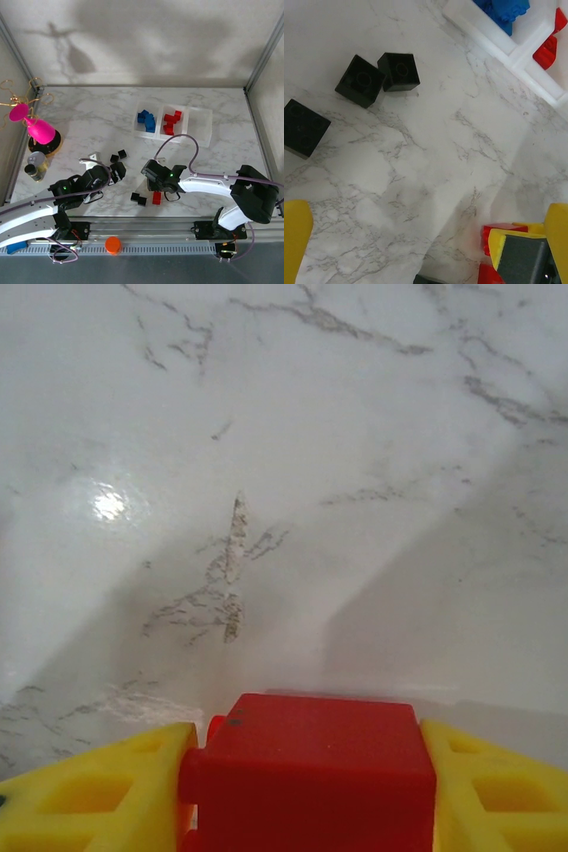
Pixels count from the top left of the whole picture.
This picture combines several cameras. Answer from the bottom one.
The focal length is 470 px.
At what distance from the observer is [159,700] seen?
0.117m

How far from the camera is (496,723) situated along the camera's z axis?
4.09 inches

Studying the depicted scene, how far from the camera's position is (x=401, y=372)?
4.06 inches

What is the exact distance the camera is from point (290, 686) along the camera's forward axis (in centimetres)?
11.1

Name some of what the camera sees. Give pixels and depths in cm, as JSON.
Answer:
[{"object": "red lego", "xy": [306, 758], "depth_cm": 7.7}]

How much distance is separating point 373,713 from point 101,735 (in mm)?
71

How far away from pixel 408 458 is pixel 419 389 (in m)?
0.015

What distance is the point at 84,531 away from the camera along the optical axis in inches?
4.64

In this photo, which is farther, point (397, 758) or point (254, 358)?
point (254, 358)

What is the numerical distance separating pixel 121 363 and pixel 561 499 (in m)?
0.107

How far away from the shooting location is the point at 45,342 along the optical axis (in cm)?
11.7

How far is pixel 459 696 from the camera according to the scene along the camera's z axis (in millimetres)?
105

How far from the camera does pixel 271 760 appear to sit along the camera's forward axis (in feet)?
0.250

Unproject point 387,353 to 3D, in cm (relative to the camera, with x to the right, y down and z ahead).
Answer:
(2.3, -4.8, 10.3)

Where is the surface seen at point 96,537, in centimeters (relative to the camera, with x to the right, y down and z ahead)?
(-4.7, -0.8, 11.7)

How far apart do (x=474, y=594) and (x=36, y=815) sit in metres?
0.090

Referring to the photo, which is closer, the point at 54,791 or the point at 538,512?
the point at 54,791
